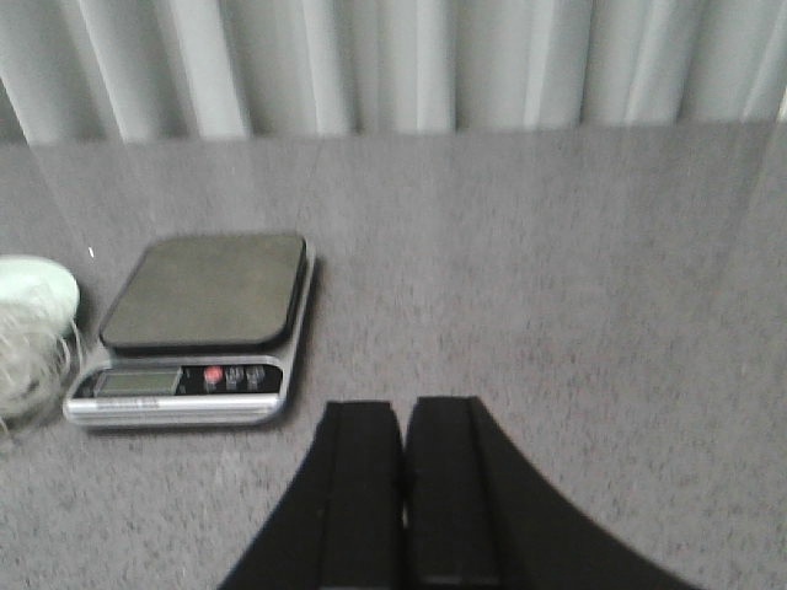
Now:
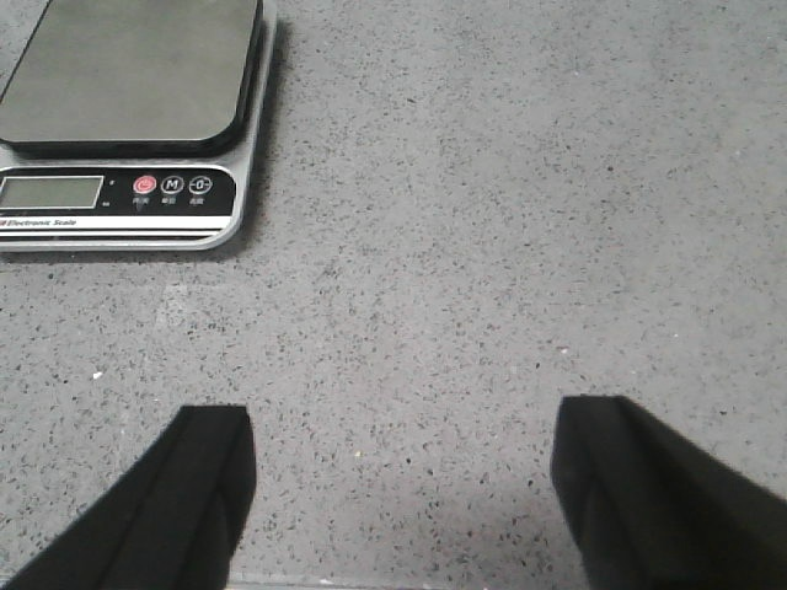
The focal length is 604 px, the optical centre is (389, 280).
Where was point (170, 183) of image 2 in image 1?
[232, 373]
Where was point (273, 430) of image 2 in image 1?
hidden
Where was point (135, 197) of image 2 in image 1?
[206, 383]
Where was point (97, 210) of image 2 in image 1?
[176, 394]
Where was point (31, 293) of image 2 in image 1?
[114, 461]
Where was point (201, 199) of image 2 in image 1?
[255, 385]
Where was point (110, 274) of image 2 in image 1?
[178, 445]
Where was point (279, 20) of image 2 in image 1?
[317, 256]
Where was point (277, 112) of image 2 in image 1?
[313, 321]
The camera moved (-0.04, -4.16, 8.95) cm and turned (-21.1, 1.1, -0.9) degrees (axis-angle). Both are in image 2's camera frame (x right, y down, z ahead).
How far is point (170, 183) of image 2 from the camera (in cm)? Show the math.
Match in image 1: (232, 373)
Lens distortion: small
Corrected for the turn = (232, 373) rotated by (21.1, -1.1, 0.9) degrees = (218, 145)
Shift in x = 218 - 170 = 48 px
Pixels from centre = 218 - 389 = -171 px
Depth = (focal length × move right - pixels from centre × move ahead) / shift = (604 × (-0.04) - (-171) × 8.95) / 48 = (-24.16 - (-1530.45)) / 48 = 1506.29 / 48 = 31.4 cm
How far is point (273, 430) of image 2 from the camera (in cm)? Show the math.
Match in image 1: hidden, so can't triangulate
Depth by eye ≈ 27.2 cm
